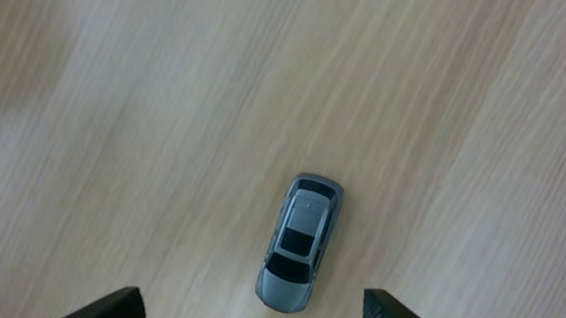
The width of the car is 1.0 inches.
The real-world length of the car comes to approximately 2.6 inches.
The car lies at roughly 7.1 inches from the camera.
